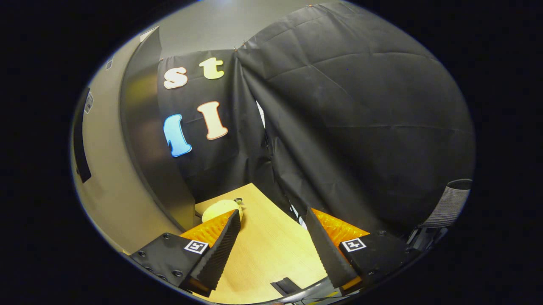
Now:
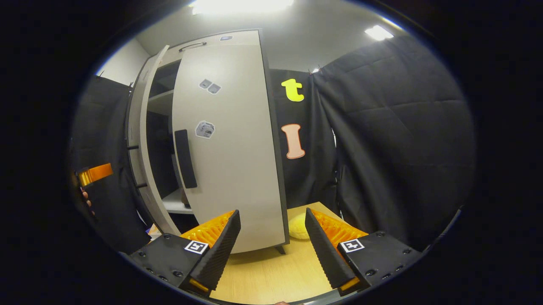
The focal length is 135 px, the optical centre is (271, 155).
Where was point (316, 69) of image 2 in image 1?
[241, 44]
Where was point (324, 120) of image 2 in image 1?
[247, 92]
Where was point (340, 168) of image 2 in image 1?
[271, 141]
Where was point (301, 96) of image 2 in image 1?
[221, 73]
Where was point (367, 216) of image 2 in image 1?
[312, 194]
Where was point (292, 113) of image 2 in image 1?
[210, 91]
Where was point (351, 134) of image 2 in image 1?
[274, 101]
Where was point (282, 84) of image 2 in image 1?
[200, 64]
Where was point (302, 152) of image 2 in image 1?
[224, 130]
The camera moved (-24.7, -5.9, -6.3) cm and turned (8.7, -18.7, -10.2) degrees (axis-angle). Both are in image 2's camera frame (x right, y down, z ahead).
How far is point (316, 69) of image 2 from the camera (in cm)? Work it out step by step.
In image 1: (241, 44)
Lens distortion: too large to triangulate
Estimated depth ≈ 112.2 cm
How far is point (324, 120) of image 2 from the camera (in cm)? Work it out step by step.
In image 1: (247, 92)
Lens distortion: too large to triangulate
Estimated depth ≈ 111.1 cm
